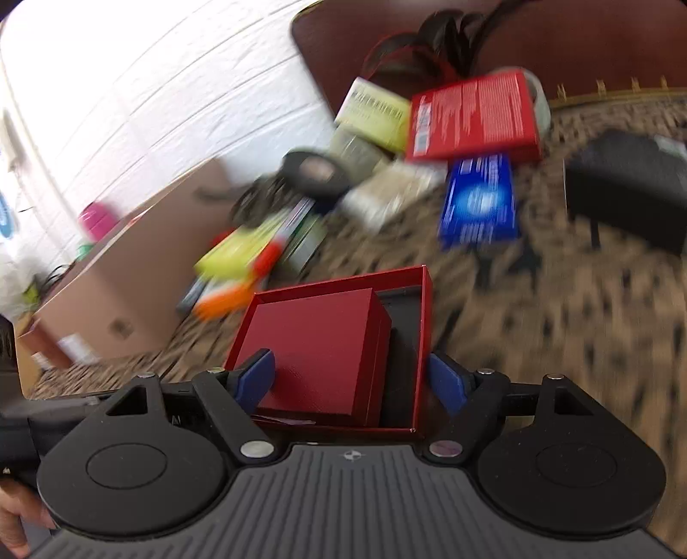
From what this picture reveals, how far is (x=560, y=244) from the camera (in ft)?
0.592

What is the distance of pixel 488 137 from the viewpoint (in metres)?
0.256

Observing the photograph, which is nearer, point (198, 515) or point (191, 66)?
point (198, 515)

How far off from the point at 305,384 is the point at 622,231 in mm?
213

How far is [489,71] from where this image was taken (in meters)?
0.320

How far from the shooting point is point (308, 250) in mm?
297

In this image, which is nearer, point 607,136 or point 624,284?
point 624,284

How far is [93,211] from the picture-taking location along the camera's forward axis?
48.2 cm

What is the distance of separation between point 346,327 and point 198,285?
0.275m

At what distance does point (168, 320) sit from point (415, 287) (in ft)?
0.894

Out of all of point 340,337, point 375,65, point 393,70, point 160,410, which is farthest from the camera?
point 393,70

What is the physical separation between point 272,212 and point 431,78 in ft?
0.801

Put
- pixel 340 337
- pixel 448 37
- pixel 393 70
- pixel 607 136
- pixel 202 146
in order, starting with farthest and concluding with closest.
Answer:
1. pixel 202 146
2. pixel 393 70
3. pixel 448 37
4. pixel 607 136
5. pixel 340 337

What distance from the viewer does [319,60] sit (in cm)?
34.9

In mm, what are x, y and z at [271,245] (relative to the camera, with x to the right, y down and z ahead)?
(-70, -28, 273)

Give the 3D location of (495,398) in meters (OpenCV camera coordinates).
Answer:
(0.038, 0.032, 0.076)

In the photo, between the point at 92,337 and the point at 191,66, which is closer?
the point at 92,337

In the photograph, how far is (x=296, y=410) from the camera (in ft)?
0.386

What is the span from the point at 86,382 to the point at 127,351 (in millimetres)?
134

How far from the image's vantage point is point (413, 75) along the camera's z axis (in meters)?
0.338

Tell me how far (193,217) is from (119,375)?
0.731 ft

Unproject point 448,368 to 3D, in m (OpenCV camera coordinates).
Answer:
(0.034, 0.032, 0.107)

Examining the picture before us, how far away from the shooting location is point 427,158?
294 millimetres
